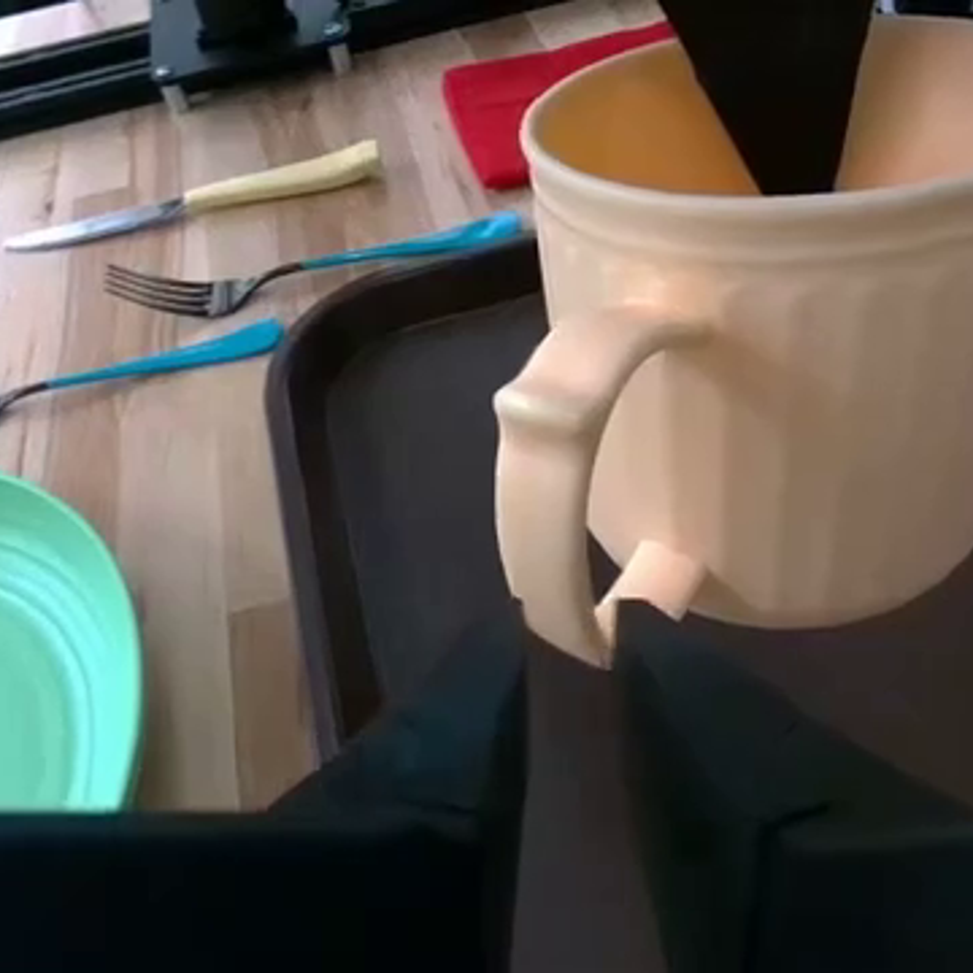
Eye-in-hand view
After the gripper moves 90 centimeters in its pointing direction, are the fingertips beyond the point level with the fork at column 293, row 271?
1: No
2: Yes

2

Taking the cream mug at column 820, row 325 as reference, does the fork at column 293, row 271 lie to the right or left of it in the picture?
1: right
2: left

2

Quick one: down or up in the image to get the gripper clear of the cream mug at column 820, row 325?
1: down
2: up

1

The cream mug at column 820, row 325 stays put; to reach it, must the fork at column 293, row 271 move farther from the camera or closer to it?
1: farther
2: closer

2

